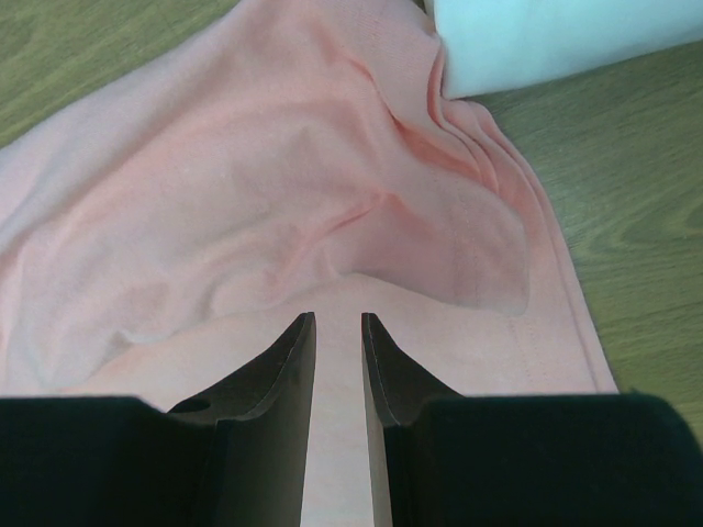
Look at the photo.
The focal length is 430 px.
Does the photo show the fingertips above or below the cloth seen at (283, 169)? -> below
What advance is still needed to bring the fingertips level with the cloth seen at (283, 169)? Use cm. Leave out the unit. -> 6.1
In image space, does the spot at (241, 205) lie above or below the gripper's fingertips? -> above
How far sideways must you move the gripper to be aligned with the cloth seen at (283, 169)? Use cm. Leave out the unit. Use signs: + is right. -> -2.2
